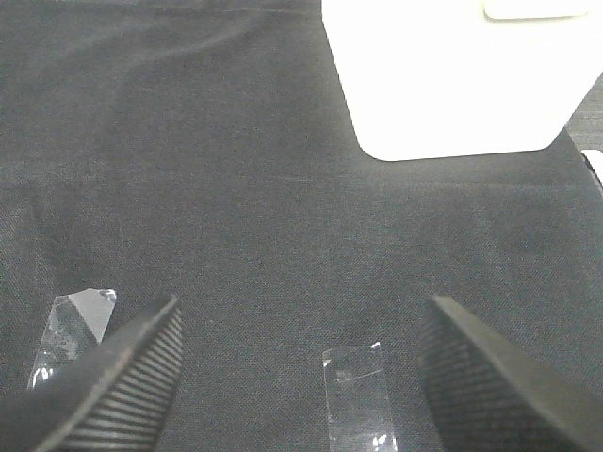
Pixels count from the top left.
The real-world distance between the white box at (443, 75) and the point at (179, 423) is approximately 34 cm.
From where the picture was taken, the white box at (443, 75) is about 40 cm away.
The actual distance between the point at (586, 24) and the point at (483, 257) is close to 21 cm.
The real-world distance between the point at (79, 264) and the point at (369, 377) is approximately 26 cm.
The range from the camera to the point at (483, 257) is 43 cm.
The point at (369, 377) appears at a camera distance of 36 cm.
